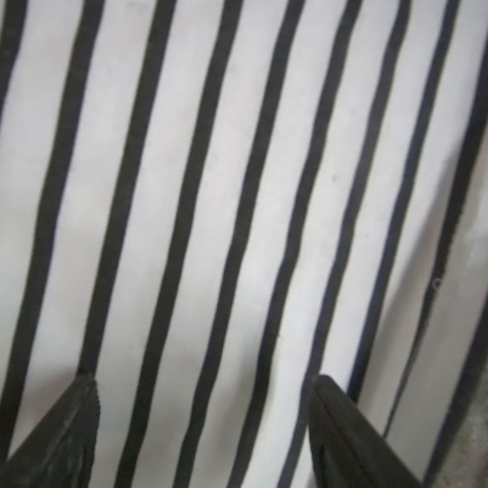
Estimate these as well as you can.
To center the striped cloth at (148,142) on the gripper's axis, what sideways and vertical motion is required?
left: 0.016 m and up: 0.057 m
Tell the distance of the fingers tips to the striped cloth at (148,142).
0.068 m
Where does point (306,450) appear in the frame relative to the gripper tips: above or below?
below
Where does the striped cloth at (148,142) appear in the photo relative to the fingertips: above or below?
above
